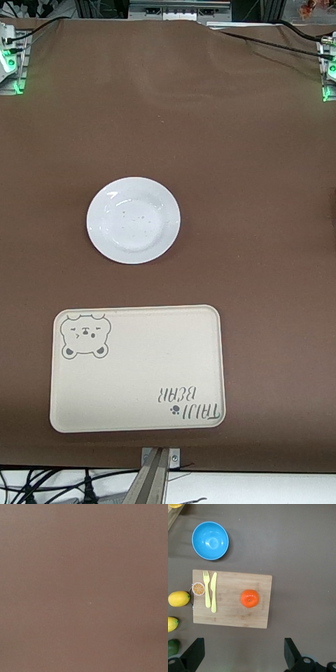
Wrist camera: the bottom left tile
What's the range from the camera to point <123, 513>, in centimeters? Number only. 53.5
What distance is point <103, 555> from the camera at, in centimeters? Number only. 55.3
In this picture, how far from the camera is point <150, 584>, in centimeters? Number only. 55.9
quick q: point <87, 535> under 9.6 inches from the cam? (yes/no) no
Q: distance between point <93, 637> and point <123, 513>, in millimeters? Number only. 258
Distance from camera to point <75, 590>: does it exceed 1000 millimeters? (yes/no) no
